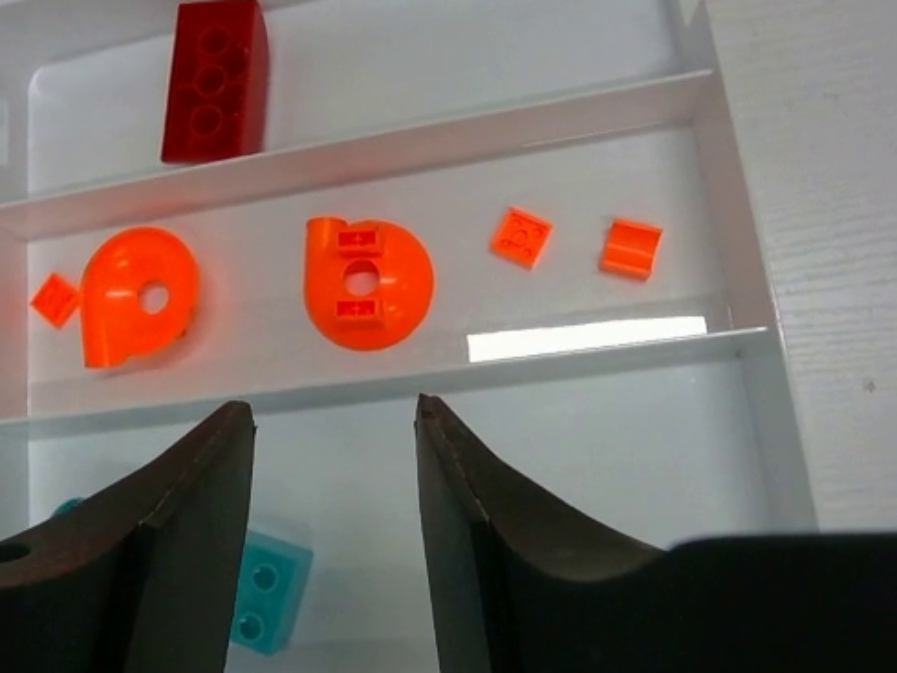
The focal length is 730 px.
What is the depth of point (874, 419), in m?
0.219
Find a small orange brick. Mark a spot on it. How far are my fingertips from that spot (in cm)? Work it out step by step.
Where the fingertips would meet: pixel (333, 415), depth ≈ 14.9 cm
Small orange brick: pixel (524, 235), depth ≈ 24.9 cm
Forward = object depth − fingertip depth = 24.9 − 14.9 = 10.0 cm
Right of the fingertips ≈ 6.2 cm
Down from the fingertips ≈ -4.9 cm
Distance = √(forward² + right² + down²) = √(10.0² + 6.2² + (-4.9)²) = 12.7 cm
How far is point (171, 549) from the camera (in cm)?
8.4
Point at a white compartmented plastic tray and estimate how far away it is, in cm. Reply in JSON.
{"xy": [484, 50], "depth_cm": 26.7}
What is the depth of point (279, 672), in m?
0.244
